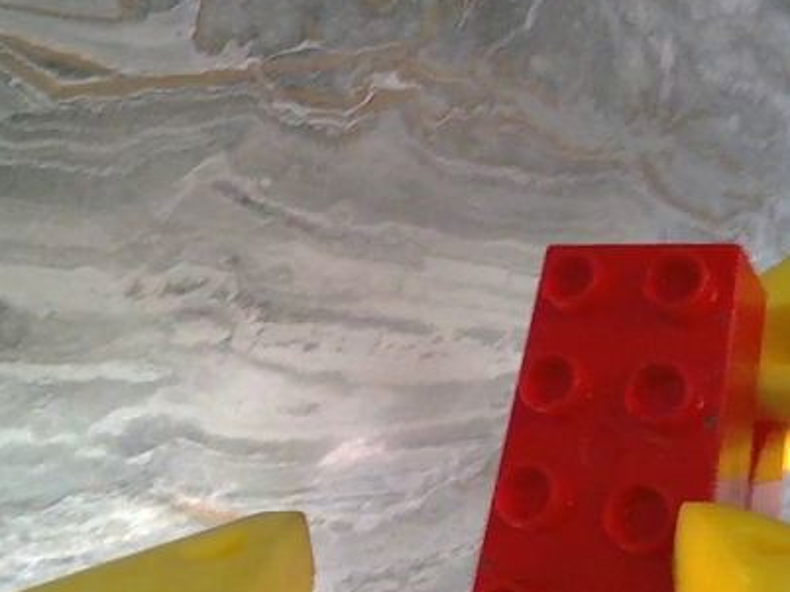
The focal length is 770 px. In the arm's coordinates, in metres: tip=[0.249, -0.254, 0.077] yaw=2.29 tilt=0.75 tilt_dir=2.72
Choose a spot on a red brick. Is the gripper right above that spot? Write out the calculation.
Red brick: pixel (616, 478)
Spot straight below the gripper: (261, 409)
Offset right in the image ≈ 0.020 m
Offset up in the image ≈ 0.005 m, ignoring height (the point only appears below the landing spot because of the viewpoint)
Image right, in the arm's axes = (cos(yaw), sin(yaw)) = (cos(2.29), sin(2.29)) = (-0.659, 0.752)
Image up, in the arm's axes = (-sin(yaw), cos(yaw)) = (-0.752, -0.659)
Move = offset right * image right + offset up * image up = 0.020 * (-0.659, 0.752) + 0.005 * (-0.752, -0.659) = (-0.017, 0.012) m
New position = tip + move = (0.249, -0.254) + (-0.017, 0.012) = (0.232, -0.242) m
Distance to move = sqrt((-0.017)^2 + 0.012^2) = 0.021 m
Lined up (within 0.02 m)? 0.021 >= 0.02, so no
